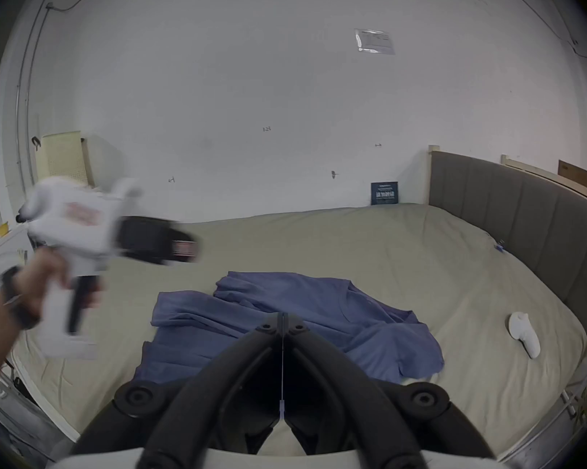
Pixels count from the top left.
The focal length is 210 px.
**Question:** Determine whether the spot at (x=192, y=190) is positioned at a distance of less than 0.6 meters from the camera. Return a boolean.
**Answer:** False

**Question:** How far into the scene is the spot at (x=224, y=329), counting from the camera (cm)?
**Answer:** 41.4 centimeters.

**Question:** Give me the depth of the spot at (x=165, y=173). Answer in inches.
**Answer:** 42.6 inches.

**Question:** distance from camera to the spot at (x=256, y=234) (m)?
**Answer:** 0.877 meters.

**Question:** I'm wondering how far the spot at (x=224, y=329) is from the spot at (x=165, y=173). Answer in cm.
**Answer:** 109.8 centimeters.

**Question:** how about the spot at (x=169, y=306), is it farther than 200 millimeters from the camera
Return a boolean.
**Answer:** True

